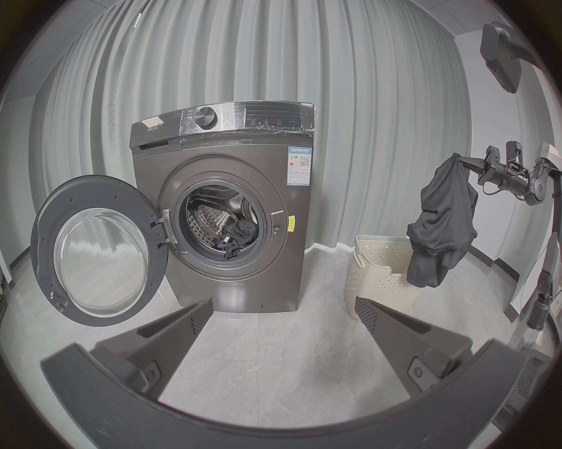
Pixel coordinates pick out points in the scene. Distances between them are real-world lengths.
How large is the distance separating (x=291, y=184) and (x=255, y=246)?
0.245 meters

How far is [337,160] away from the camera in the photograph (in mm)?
976

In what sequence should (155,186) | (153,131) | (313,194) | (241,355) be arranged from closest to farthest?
1. (153,131)
2. (155,186)
3. (241,355)
4. (313,194)

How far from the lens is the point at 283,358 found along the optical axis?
1.564 ft

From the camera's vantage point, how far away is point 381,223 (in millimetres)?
1210

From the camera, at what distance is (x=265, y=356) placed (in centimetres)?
48.3

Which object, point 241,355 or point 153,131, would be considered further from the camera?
point 241,355

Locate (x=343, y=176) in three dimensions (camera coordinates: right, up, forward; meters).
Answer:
(0.439, 0.334, 0.993)

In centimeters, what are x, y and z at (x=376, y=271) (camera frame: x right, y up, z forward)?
(35.7, -17.9, 49.6)

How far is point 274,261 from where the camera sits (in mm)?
544

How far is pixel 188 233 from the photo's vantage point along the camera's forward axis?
53.6 centimetres

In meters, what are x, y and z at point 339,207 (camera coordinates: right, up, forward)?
(0.434, 0.122, 1.088)

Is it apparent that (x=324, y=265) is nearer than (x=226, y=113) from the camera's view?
No

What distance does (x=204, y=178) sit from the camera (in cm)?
41.6

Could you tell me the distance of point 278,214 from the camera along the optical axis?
478 millimetres

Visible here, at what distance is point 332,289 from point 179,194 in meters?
0.894

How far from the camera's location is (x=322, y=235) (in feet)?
4.047

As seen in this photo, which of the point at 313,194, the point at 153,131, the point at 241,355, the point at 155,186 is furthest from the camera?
the point at 313,194

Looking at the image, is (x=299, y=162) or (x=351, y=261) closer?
(x=299, y=162)

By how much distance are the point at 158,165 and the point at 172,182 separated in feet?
0.241

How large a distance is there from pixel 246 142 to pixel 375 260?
0.841 meters

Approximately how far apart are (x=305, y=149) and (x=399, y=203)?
1187 mm

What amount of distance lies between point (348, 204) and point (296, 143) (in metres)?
0.894
